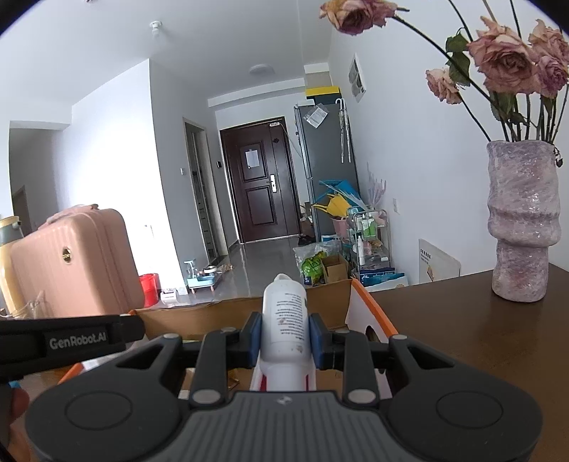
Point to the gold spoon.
This photo doesn't show any gold spoon.
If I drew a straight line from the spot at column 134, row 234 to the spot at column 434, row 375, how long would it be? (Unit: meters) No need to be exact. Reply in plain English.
Measured point to point, the spot at column 134, row 234 and the spot at column 434, row 375 are 3.1 m apart.
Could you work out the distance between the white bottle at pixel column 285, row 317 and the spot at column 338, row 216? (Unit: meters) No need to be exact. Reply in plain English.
Taking depth into account, the white bottle at pixel column 285, row 317 and the spot at column 338, row 216 are 2.4 m apart.
